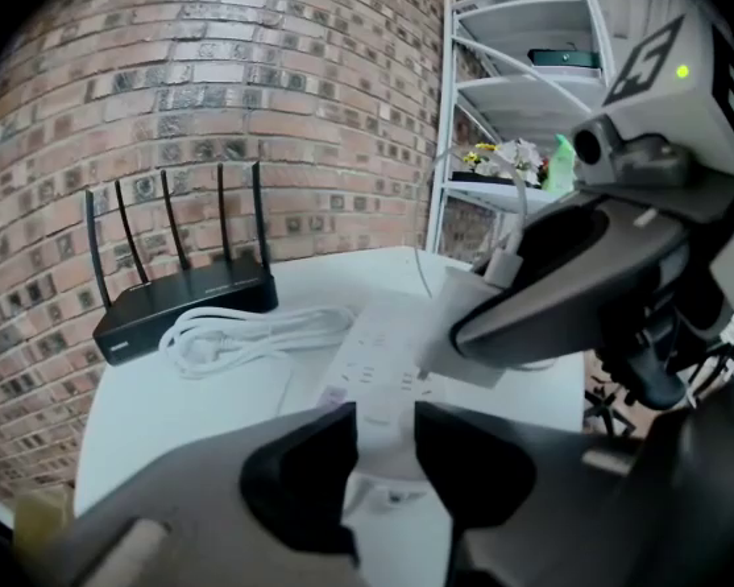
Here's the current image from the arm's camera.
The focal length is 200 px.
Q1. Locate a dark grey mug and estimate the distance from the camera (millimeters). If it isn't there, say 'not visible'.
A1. not visible

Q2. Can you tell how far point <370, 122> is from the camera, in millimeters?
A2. ~481 mm

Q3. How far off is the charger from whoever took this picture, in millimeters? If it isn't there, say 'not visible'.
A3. ~86 mm

